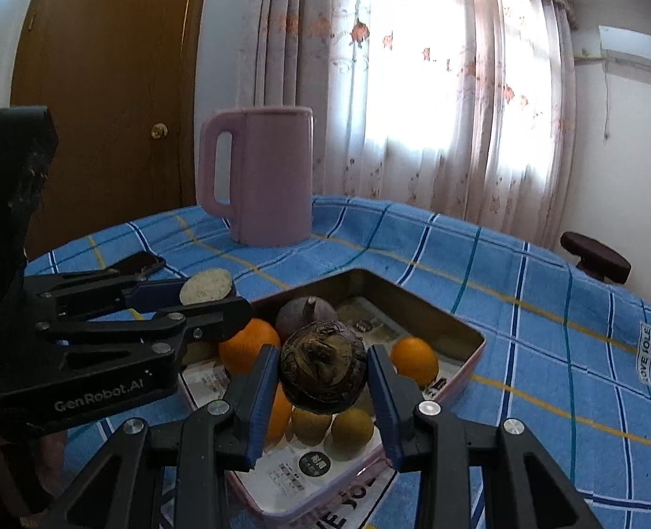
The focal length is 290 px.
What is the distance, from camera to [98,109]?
2.165 feet

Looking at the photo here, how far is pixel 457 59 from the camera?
3.373 feet

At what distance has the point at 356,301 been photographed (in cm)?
30.0

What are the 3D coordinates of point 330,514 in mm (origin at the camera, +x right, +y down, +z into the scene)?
(4, 137, 115)

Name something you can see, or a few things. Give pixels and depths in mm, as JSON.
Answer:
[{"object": "pink kettle", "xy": [265, 174], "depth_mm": 405}, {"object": "rectangular tin box", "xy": [431, 314], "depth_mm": 236}, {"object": "dark brown round fruit", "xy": [325, 368], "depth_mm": 108}]

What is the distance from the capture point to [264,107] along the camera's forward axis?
1.191 feet

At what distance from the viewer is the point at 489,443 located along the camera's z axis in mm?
62

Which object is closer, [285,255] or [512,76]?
[285,255]

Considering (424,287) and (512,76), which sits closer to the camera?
(424,287)

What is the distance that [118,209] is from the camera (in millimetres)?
860

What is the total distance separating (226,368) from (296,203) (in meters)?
0.30

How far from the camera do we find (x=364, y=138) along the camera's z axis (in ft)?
3.47

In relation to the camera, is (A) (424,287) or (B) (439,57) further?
(B) (439,57)

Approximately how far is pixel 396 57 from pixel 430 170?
1.802 feet

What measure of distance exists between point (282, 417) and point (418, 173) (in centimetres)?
125.8

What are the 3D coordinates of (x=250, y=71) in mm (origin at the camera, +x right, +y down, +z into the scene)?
(-244, -649, 789)

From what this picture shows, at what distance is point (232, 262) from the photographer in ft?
1.24

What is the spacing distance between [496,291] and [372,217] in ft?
0.75
